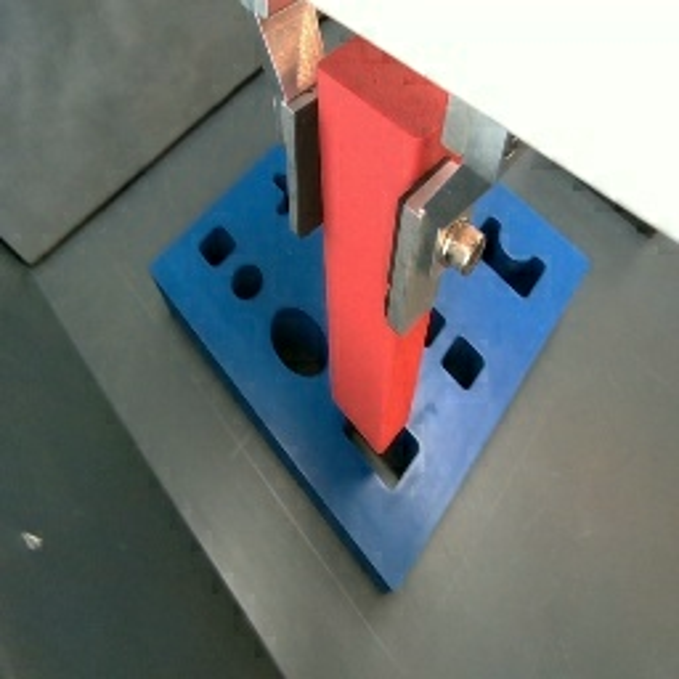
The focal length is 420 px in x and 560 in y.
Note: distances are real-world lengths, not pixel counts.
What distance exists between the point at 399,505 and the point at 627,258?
285 millimetres

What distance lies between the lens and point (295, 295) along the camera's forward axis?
0.287 metres

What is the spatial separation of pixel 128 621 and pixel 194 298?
153 millimetres

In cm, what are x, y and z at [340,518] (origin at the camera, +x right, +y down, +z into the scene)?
(0.5, 7.6, 23.8)

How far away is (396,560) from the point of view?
0.758ft

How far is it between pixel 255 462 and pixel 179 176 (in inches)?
8.67

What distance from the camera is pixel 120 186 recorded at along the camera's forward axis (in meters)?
0.375

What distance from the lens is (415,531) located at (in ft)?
0.775

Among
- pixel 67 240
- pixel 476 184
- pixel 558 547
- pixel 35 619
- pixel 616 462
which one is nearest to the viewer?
pixel 476 184

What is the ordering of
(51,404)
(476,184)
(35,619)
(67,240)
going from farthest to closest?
(67,240), (51,404), (35,619), (476,184)

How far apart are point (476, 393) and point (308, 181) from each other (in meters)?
0.171

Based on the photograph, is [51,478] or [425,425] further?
[425,425]

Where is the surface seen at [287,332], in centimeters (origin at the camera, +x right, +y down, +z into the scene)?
(-3.3, -0.5, 31.2)

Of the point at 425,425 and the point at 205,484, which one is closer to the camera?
the point at 425,425

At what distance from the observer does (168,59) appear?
38.1 centimetres

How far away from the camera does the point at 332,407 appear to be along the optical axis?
0.261 m

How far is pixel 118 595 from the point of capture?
19.3 centimetres

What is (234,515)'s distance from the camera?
0.937 feet

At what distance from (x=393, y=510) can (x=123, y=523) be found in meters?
0.153

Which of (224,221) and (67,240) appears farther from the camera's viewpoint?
(67,240)

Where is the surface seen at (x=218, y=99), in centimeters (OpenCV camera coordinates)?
(-11.2, -18.2, 41.2)

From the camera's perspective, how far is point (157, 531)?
0.253 m

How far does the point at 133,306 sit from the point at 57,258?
0.267 feet
